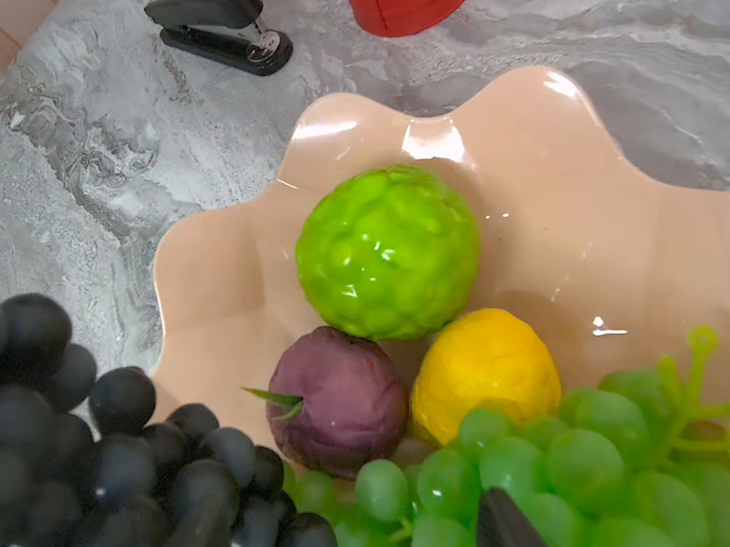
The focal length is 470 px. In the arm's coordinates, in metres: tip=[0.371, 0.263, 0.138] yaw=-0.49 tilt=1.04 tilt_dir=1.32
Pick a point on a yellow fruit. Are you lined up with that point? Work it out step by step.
Yellow fruit: pixel (486, 365)
Spot straight below the gripper: (410, 522)
Offset right in the image ≈ 0.026 m
Offset up in the image ≈ 0.043 m
Image right, in the arm's axes = (cos(yaw), sin(yaw)) = (cos(-0.49), sin(-0.49)) = (0.882, -0.471)
Image up, in the arm's axes = (-sin(yaw), cos(yaw)) = (0.471, 0.882)
Move = offset right * image right + offset up * image up = 0.026 * (0.882, -0.471) + 0.043 * (0.471, 0.882) = (0.043, 0.026) m
Goal = tip + move = (0.371, 0.263) + (0.043, 0.026) = (0.414, 0.289) m
Distance to move = sqrt(0.043^2 + 0.026^2) = 0.050 m
Lined up (within 0.02 m)? 0.050 >= 0.02, so no
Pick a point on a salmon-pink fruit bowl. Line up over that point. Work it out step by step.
Salmon-pink fruit bowl: pixel (621, 260)
Spot straight below the gripper: (410, 522)
Offset right in the image ≈ 0.080 m
Offset up in the image ≈ 0.080 m
Image right, in the arm's axes = (cos(yaw), sin(yaw)) = (cos(-0.49), sin(-0.49)) = (0.882, -0.471)
Image up, in the arm's axes = (-sin(yaw), cos(yaw)) = (0.471, 0.882)
Move = offset right * image right + offset up * image up = 0.080 * (0.882, -0.471) + 0.080 * (0.471, 0.882) = (0.108, 0.033) m
Goal = tip + move = (0.371, 0.263) + (0.108, 0.033) = (0.479, 0.296) m
Distance to move = sqrt(0.108^2 + 0.033^2) = 0.113 m
Already lined up (within 0.02 m)? 0.113 >= 0.02, so no
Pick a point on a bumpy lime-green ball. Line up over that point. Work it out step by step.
Bumpy lime-green ball: pixel (387, 248)
Spot straight below the gripper: (410, 522)
Offset right in the image ≈ 0.001 m
Offset up in the image ≈ 0.077 m
Image right, in the arm's axes = (cos(yaw), sin(yaw)) = (cos(-0.49), sin(-0.49)) = (0.882, -0.471)
Image up, in the arm's axes = (-sin(yaw), cos(yaw)) = (0.471, 0.882)
Move = offset right * image right + offset up * image up = 0.001 * (0.882, -0.471) + 0.077 * (0.471, 0.882) = (0.037, 0.067) m
Goal = tip + move = (0.371, 0.263) + (0.037, 0.067) = (0.408, 0.330) m
Distance to move = sqrt(0.037^2 + 0.067^2) = 0.077 m
Already lined up (within 0.02 m)? 0.077 >= 0.02, so no
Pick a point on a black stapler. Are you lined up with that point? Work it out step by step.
Black stapler: pixel (208, 10)
Spot straight below the gripper: (410, 522)
Offset right in the image ≈ -0.128 m
Offset up in the image ≈ 0.302 m
Image right, in the arm's axes = (cos(yaw), sin(yaw)) = (cos(-0.49), sin(-0.49)) = (0.882, -0.471)
Image up, in the arm's axes = (-sin(yaw), cos(yaw)) = (0.471, 0.882)
Move = offset right * image right + offset up * image up = -0.128 * (0.882, -0.471) + 0.302 * (0.471, 0.882) = (0.029, 0.327) m
Goal = tip + move = (0.371, 0.263) + (0.029, 0.327) = (0.400, 0.590) m
Distance to move = sqrt(0.029^2 + 0.327^2) = 0.328 m
Lined up (within 0.02 m)? 0.328 >= 0.02, so no
